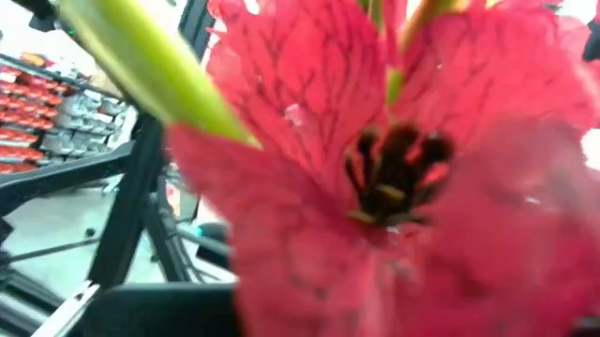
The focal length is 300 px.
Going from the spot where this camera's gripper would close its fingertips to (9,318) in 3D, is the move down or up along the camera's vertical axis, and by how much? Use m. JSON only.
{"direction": "down", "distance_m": 0.178}

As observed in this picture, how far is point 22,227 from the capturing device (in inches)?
92.30

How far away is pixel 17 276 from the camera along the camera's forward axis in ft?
1.576

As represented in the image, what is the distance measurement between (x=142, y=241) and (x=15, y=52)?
345.9cm

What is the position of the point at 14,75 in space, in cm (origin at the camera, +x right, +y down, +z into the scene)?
(-256.9, -85.4, 266.7)

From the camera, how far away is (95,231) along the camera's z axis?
8.755ft

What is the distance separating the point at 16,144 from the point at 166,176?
11.476ft

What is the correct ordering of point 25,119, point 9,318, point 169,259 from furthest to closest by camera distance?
1. point 25,119
2. point 9,318
3. point 169,259

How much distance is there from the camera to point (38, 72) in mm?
2825

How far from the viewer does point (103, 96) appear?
346.4 cm

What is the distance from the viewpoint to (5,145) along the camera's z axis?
272.6 cm

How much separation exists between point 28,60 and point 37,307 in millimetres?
3364

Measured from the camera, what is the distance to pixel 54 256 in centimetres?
209.7

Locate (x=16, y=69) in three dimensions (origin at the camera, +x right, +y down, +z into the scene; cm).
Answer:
(-255.8, -90.6, 267.3)

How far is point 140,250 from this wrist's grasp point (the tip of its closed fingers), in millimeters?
376

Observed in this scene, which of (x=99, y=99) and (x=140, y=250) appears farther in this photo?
(x=99, y=99)

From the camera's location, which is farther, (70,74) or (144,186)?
(70,74)

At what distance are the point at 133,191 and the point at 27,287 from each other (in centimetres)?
29.2

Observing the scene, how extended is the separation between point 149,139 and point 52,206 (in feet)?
11.219

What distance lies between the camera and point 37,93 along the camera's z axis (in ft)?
9.342

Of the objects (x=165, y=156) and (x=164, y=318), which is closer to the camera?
(x=164, y=318)

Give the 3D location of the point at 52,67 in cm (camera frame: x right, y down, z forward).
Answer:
(-245.1, -101.3, 292.7)

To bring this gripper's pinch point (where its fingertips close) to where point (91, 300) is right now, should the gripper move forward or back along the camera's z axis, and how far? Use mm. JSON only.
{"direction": "back", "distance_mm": 75}

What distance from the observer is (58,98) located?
3.020 metres

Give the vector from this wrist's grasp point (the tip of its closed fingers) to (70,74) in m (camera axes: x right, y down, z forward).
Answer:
(-2.414, -1.019, 2.979)

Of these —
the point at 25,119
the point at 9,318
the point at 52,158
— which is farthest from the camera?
the point at 52,158

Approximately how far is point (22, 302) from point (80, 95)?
356.2 cm
